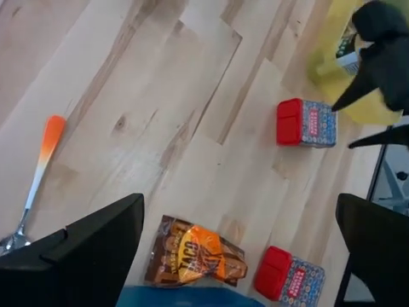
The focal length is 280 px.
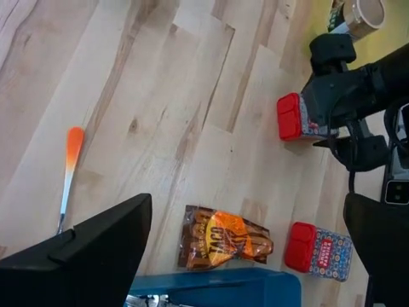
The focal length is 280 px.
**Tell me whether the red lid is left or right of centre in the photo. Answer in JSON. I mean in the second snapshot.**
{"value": "right"}

